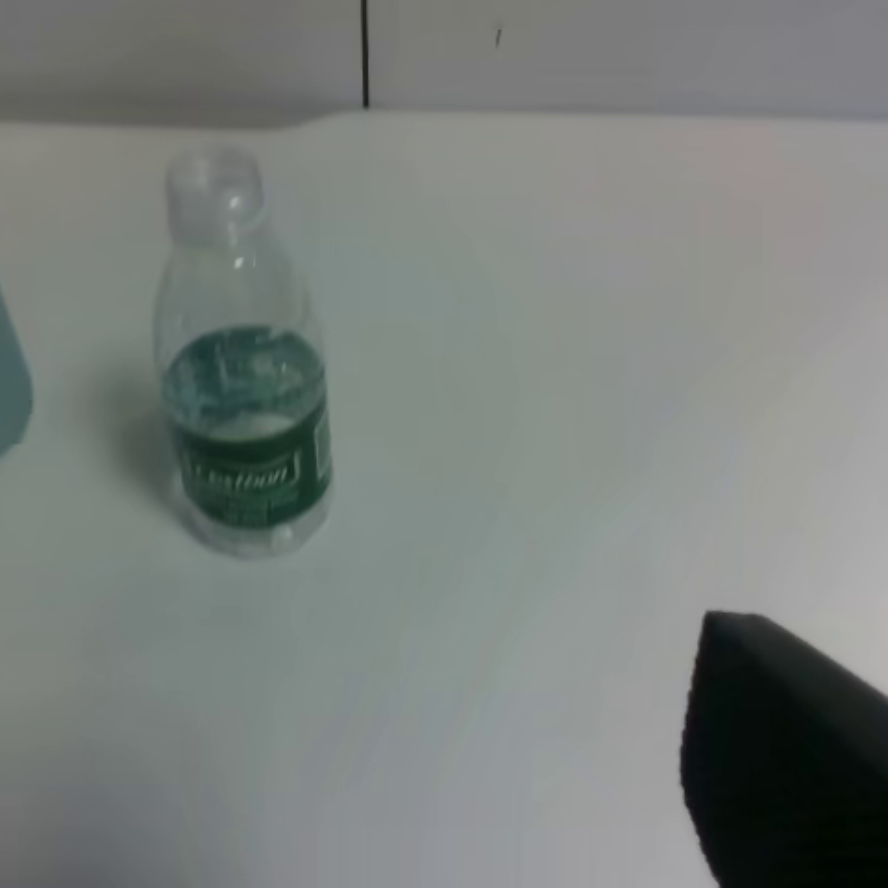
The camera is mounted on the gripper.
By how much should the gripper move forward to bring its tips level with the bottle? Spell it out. Twenty-five centimetres
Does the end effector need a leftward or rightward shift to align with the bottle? Left
